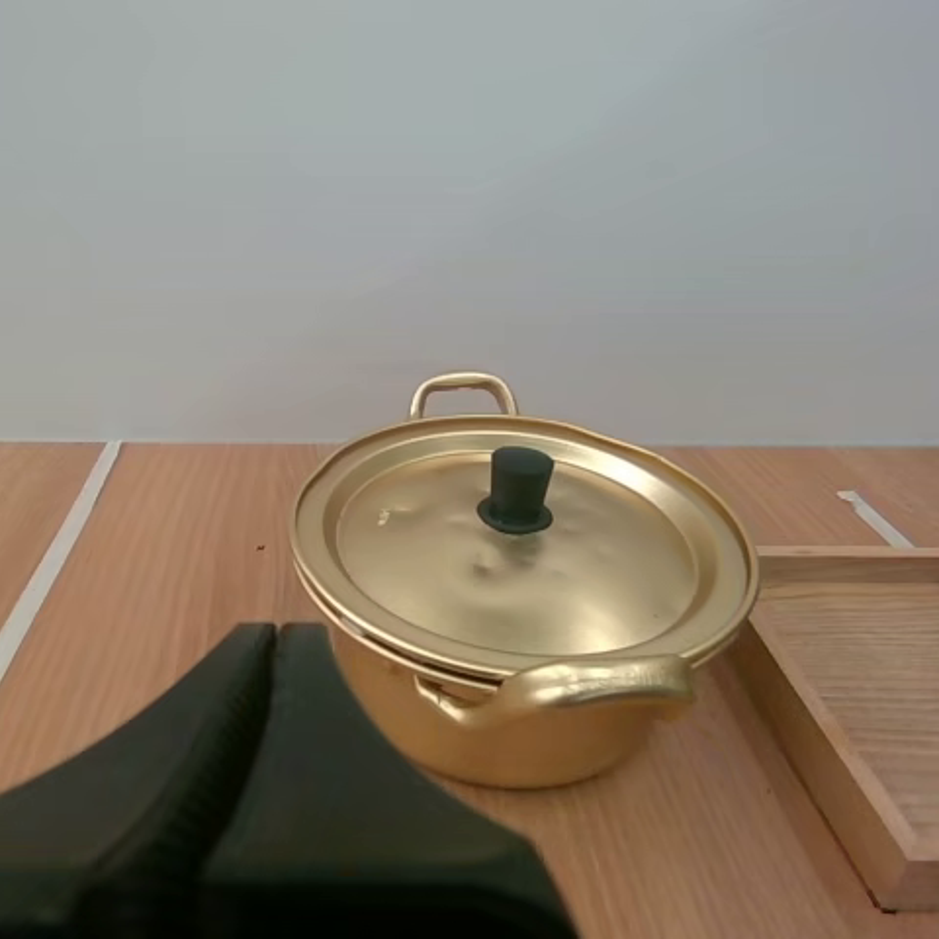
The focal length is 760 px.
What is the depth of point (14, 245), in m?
0.431
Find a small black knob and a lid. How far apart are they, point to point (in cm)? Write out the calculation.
Small black knob: at (515, 509), depth ≈ 27.5 cm
Lid: at (493, 546), depth ≈ 26.6 cm
Difference across the image ≈ 1.6 cm
Depth difference = 27.5 - 26.6 = 0.9 cm
Distance = √(difference across the image² + depth difference²) = √(1.6² + 0.9²) = 1.8 cm
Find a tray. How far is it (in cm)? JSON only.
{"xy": [853, 660], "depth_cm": 31.5}
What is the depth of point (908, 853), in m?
0.222
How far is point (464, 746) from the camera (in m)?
0.245
